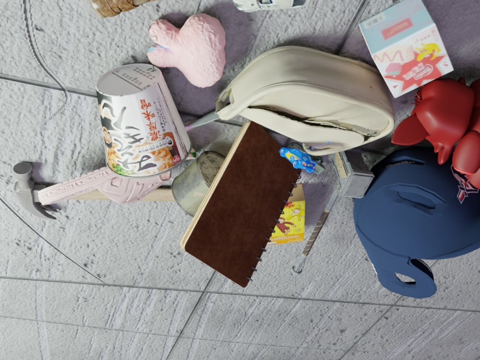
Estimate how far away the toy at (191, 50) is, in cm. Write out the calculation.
Opposite edges: (147, 52), (225, 52)
True span parallel to the image plane: about 10.4 cm
Span in pixels = 225 - 147 = 78 px
Focal length: about 550 px
Distance from the camera = focal length * true span / span in pixels = 550 * 10.4 / 78 = 73.3 cm
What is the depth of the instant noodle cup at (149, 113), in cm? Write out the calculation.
Opposite edges: (144, 63), (144, 176)
True span parallel to the image plane: about 15.8 cm
Span in pixels = 176 - 63 = 113 px
Distance from the camera = focal length * true span / span in pixels = 550 * 15.8 / 113 = 76.9 cm
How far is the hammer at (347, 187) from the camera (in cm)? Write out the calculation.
Opposite edges: (342, 152), (300, 272)
True span parallel to the image plane: about 23.1 cm
Span in pixels = sqrt((342 - 300)^2 + (272 - 152)^2) = 127 px
Distance from the camera = focal length * true span / span in pixels = 550 * 23.1 / 127 = 100.0 cm
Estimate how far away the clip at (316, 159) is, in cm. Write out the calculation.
Opposite edges: (290, 142), (323, 171)
True span parallel to the image plane: about 7.5 cm
Span in pixels = sqrt((323 - 290)^2 + (171 - 142)^2) = 44 px
Distance from the camera = focal length * true span / span in pixels = 550 * 7.5 / 44 = 93.8 cm
